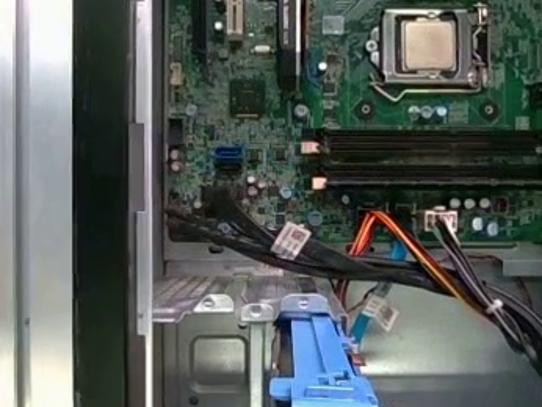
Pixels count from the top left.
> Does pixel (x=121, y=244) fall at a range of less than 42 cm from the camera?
yes
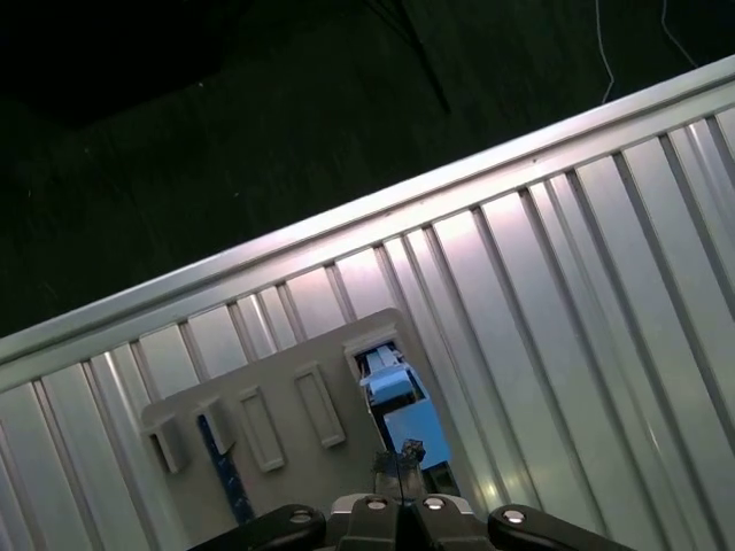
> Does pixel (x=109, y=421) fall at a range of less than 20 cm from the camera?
no
